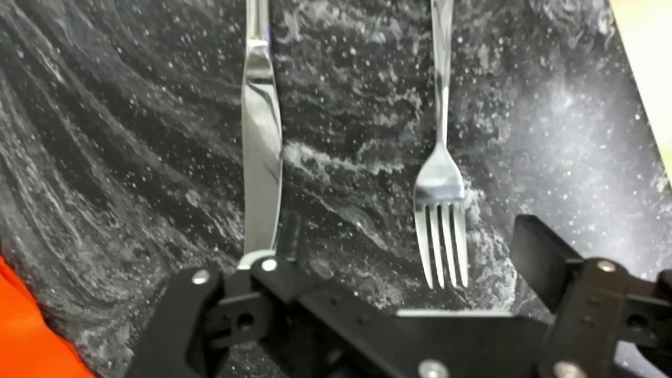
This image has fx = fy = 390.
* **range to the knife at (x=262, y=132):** 20 cm.
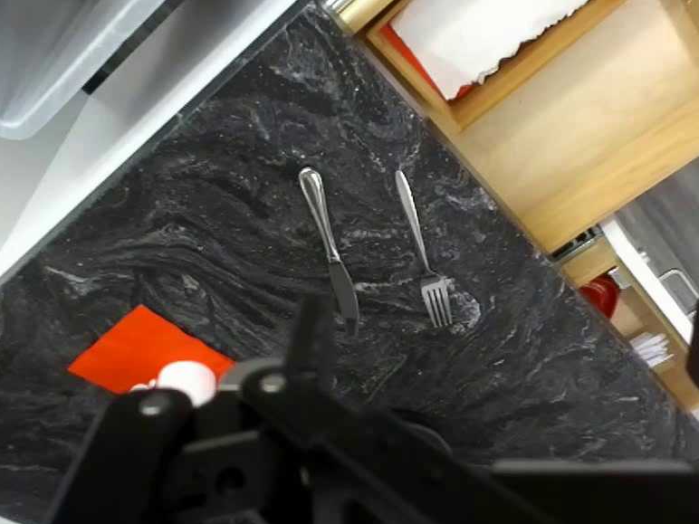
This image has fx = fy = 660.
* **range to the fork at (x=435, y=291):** 72 cm.
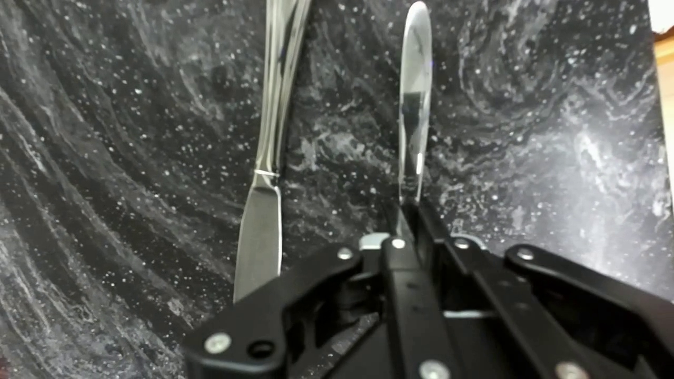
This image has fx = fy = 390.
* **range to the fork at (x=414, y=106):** 16 cm.
